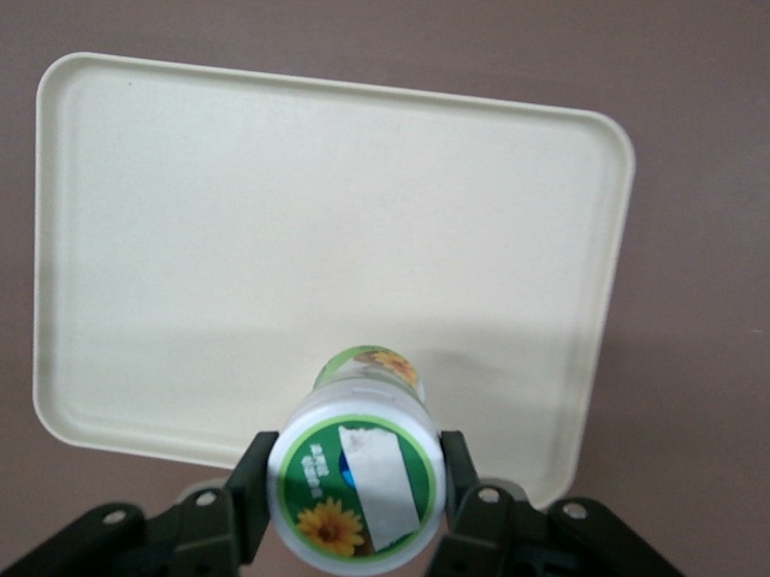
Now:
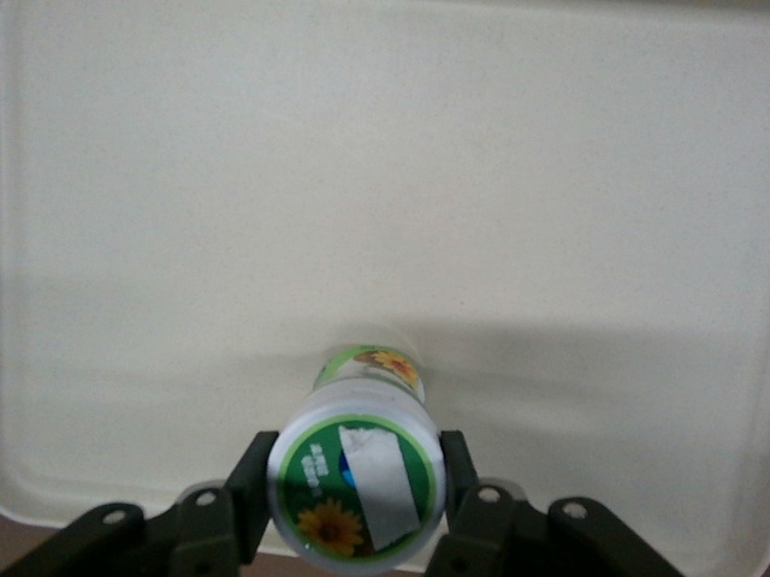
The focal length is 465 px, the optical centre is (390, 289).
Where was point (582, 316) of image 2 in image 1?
[452, 317]
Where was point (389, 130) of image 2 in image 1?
[323, 187]
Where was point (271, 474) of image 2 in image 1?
on the gripper
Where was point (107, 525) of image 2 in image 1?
on the gripper
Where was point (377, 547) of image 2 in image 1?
moved
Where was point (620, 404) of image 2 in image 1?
[478, 377]
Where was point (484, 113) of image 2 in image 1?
[386, 178]
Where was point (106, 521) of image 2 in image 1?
on the gripper
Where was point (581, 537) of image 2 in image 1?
on the gripper
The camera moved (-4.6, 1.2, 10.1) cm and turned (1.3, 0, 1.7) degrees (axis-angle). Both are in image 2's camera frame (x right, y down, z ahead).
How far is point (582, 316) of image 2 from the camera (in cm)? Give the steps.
Match in image 1: (452, 317)
Lens distortion: small
Without the rotation = (452, 317) rotated by (-1.3, 0, -1.7) degrees = (453, 326)
Disparity in x = 453 − 582 = -129 px
Pixels from centre = 453 − 390 = 63 px
Depth = (focal length × move right − pixels from centre × move ahead) / disparity = (465 × (-4.6) − 63 × 10.1) / (-129) = (-2139 − 636.3) / (-129) = -2775.3 / (-129) = 21.5 cm
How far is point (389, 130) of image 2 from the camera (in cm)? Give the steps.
Match in image 1: (323, 187)
Lens distortion: small
Without the rotation = (323, 187) rotated by (-1.3, 0, -1.7) degrees = (320, 200)
Disparity in y = 200 − 130 = 70 px
Pixels from centre = 200 − 289 = -89 px
Depth = (focal length × move down − pixels from centre × move ahead) / disparity = (465 × 1.2 − (-89) × 10.1) / 70 = (558 − (-898.9)) / 70 = 1456.9 / 70 = 20.8 cm
